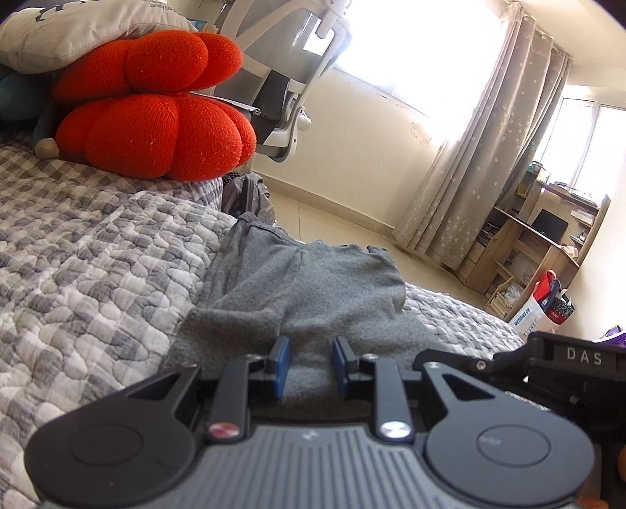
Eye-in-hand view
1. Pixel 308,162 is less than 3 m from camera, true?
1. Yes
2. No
1.
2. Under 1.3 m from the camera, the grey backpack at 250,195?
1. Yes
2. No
1.
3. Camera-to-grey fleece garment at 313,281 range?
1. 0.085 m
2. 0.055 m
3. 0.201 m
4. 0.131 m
3.
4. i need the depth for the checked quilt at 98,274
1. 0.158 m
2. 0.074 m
1.
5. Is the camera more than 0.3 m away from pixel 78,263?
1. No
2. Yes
1.
